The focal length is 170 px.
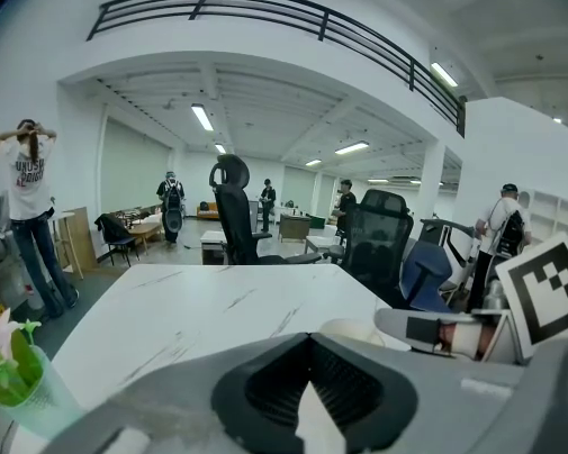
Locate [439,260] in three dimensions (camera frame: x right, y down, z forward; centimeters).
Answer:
(127.8, 24.7, 105.4)

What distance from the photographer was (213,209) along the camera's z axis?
18.220ft

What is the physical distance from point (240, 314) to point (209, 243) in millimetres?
1487

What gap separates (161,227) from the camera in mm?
3405

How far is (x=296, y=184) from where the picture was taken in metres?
5.030

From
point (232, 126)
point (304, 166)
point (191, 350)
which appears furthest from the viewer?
point (304, 166)

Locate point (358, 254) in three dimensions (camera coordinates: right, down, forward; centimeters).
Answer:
(54.5, 19.8, 116.0)

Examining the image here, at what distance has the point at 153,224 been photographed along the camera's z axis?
10.551 feet

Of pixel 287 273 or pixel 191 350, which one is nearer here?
pixel 191 350

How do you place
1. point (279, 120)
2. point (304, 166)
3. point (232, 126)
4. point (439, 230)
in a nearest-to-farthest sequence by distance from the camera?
point (439, 230) → point (279, 120) → point (232, 126) → point (304, 166)

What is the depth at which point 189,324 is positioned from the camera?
0.278 meters

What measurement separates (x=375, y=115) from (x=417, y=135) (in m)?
0.912

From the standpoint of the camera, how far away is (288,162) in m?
4.884

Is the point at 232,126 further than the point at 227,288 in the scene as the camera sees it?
Yes

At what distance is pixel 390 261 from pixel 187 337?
4.199ft

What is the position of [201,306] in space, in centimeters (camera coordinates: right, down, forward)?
(-18.5, 17.1, 33.6)

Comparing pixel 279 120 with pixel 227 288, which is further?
pixel 279 120

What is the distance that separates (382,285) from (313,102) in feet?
9.079

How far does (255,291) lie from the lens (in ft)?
1.378

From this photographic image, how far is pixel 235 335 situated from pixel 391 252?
1.203 meters

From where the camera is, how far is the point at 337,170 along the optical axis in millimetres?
4665

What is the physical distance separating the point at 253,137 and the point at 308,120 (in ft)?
6.220

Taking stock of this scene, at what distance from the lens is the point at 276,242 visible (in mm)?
4180
